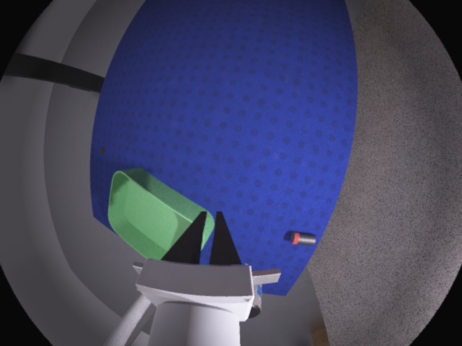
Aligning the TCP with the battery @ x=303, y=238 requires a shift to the right.
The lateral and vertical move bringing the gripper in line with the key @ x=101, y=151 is 38 cm left and 4 cm up.
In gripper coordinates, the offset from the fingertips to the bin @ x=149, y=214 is 19 cm left, 12 cm down and 14 cm forward.
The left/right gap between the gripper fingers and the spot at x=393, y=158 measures 39 cm right.
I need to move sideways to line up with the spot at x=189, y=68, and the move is 7 cm left.
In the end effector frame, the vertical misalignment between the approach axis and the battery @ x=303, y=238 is 11 cm down.
